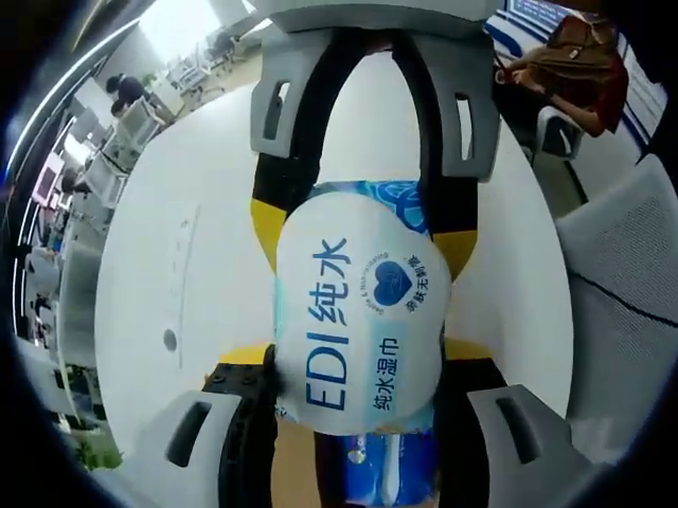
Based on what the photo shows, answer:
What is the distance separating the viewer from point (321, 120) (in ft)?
0.281

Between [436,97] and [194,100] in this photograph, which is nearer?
[436,97]

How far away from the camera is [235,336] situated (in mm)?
247

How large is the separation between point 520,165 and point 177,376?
2.089ft

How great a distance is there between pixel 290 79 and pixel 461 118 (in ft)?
1.141

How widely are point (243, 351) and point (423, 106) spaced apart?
0.419ft

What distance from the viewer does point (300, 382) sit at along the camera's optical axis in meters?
0.082

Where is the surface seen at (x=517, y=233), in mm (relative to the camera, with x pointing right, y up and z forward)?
(212, 16, 224)

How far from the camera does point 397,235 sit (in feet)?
0.277

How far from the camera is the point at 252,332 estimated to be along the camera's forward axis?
24.5 cm

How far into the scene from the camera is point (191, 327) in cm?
26.2

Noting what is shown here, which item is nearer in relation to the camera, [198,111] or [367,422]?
[367,422]

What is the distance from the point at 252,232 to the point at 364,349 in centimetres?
26.4

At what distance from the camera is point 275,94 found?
0.076 meters

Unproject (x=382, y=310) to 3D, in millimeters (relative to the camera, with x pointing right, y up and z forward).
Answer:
(13, -24, 80)

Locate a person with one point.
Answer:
(572, 64)

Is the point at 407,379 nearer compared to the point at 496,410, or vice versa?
the point at 496,410

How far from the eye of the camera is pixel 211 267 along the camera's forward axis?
0.289 metres
